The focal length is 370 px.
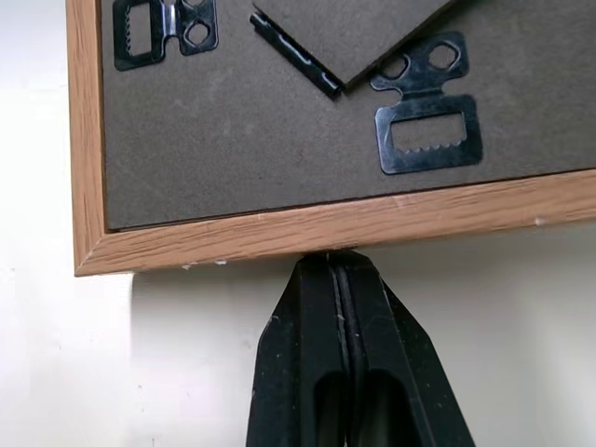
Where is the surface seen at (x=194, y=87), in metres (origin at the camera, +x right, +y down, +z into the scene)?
(-0.026, -0.036, 0.098)

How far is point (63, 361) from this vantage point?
0.117 metres

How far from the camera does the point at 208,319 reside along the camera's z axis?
0.363ft

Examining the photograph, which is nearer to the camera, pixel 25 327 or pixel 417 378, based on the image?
pixel 417 378

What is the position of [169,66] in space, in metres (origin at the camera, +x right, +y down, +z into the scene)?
(-0.034, -0.043, 0.100)

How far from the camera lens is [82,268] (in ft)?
0.309

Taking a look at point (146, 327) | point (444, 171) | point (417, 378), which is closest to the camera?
point (417, 378)

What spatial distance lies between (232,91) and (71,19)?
0.185 ft

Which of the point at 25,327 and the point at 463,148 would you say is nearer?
the point at 463,148

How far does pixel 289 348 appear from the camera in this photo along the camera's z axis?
0.211ft

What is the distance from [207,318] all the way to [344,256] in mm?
50

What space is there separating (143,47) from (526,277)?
0.121m

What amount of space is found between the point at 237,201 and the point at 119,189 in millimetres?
34

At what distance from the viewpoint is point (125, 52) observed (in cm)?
10.2

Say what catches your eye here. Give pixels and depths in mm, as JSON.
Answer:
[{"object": "fold-out stand", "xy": [354, 33], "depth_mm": 87}]

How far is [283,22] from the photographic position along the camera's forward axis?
0.091 m

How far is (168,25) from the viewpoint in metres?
0.101

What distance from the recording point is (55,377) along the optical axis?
4.57 inches
